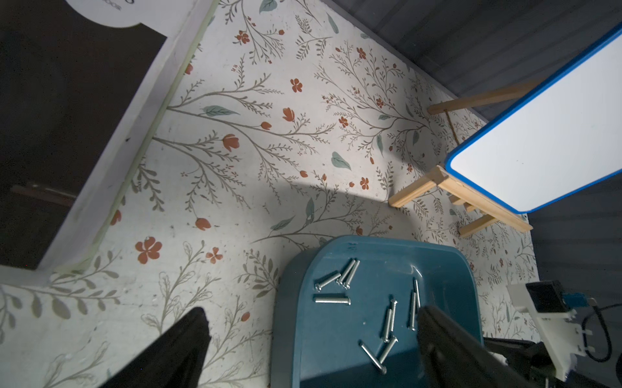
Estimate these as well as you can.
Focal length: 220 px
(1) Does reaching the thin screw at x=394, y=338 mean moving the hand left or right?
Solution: Right
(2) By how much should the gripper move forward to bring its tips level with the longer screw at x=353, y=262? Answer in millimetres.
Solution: Around 119 mm
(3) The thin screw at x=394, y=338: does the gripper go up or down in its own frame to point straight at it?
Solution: Down
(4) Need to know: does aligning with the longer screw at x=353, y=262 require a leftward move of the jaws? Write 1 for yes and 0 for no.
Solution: 0
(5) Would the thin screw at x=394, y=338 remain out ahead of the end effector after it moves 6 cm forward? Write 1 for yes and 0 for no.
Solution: 1
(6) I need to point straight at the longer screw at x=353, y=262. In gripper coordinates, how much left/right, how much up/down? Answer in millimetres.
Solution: 47 mm right; 83 mm down
